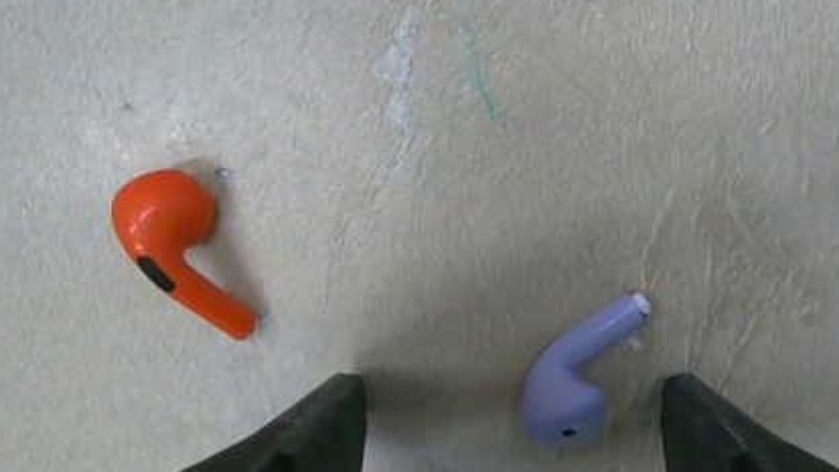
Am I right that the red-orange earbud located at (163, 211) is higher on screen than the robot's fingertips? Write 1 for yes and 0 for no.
1
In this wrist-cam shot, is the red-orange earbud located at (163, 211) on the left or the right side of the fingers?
left
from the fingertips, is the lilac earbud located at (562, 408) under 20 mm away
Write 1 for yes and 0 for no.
1
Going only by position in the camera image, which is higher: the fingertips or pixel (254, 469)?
the fingertips
